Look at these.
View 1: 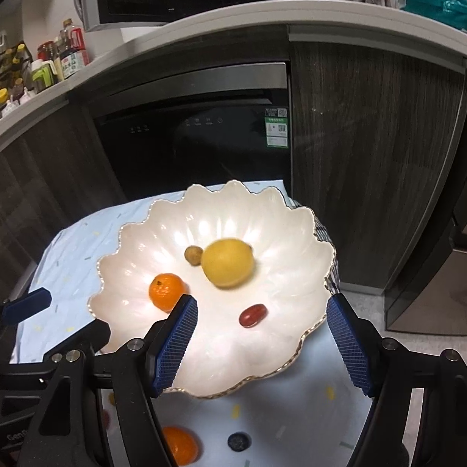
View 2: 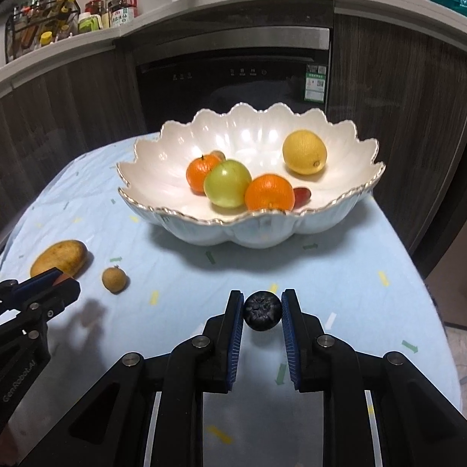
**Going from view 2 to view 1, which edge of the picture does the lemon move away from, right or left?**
Right.

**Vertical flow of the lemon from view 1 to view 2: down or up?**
Up.

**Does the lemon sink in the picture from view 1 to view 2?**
No.

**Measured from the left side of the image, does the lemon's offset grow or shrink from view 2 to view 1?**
Shrink.

